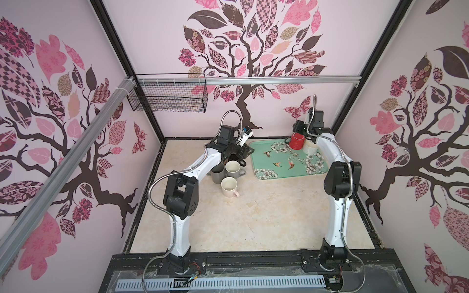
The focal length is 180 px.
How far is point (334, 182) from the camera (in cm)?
60.4
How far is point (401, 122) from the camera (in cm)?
73.9
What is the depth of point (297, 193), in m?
0.972
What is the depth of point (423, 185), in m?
0.656
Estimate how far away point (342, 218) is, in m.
0.629
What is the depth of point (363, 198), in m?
0.983
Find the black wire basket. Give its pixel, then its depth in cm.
(192, 89), 95.4 cm
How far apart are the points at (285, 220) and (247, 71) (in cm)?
78.8
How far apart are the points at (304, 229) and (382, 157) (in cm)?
50.0
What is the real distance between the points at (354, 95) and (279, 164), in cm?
57.3
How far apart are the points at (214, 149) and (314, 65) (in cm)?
68.8
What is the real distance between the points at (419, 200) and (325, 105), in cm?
67.1
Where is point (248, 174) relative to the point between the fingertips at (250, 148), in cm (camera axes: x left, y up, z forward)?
0.3, -15.1, 11.7
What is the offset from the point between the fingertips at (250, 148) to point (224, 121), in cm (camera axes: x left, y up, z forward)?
11.7, 10.3, -18.4
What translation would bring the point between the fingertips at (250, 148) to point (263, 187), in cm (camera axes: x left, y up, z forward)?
-8.2, -22.0, 6.4
